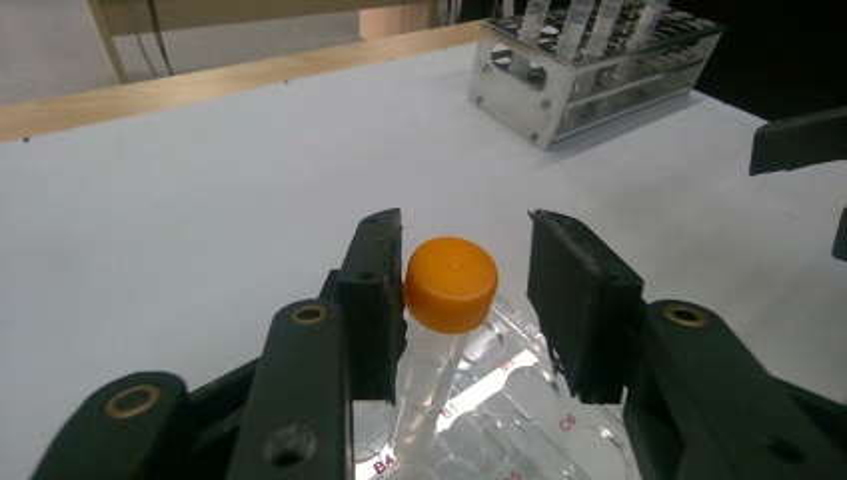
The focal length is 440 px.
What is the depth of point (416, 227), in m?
0.287
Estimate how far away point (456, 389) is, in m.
0.208
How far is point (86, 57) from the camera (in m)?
1.838
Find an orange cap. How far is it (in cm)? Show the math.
Pixel: (450, 275)
Edges: (408, 271), (491, 299)
Apparent size = √((491 − 408)² + (299 − 271)²) = 88 px
Real size ≈ 2.0 cm
Distance from the camera = focal length × real size ÷ apparent size = 440 × 2.0 ÷ 88 = 10.0 cm
